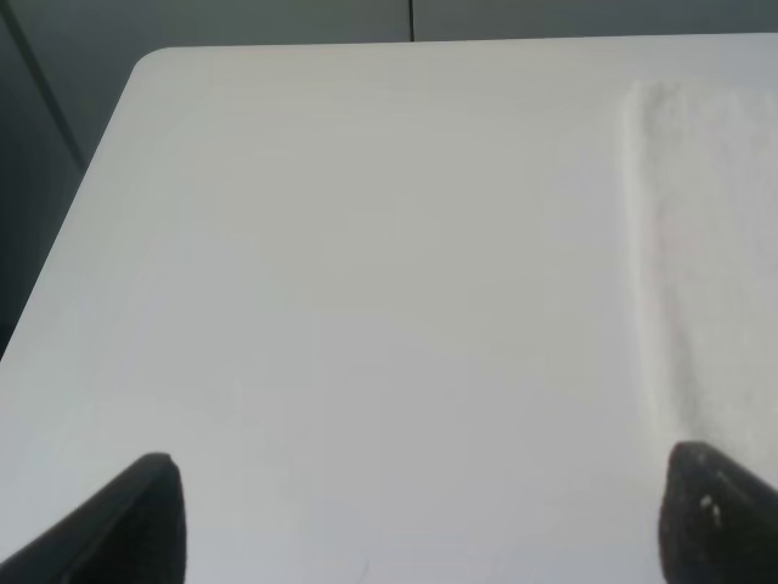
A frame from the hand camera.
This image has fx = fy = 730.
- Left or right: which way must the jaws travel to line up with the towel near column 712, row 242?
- right
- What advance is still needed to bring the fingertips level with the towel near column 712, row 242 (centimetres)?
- 37.4cm
